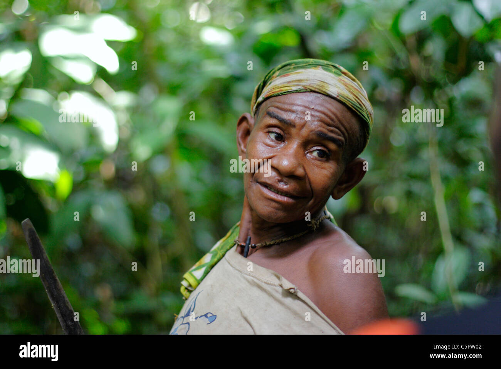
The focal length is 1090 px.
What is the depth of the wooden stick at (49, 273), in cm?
127.3
